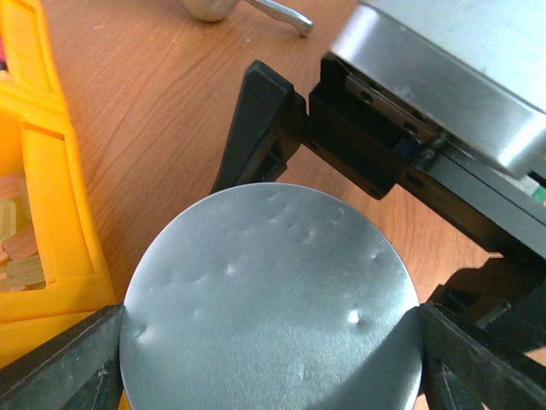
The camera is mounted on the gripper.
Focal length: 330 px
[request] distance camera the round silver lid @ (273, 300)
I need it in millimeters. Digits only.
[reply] 92
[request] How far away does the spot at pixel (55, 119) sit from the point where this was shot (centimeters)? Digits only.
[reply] 19.2
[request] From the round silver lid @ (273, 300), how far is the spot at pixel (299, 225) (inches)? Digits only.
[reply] 0.9
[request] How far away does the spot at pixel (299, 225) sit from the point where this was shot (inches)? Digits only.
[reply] 4.0
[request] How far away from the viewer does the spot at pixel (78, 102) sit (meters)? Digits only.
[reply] 0.245
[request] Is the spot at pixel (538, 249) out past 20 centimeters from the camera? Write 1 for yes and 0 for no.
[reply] 0
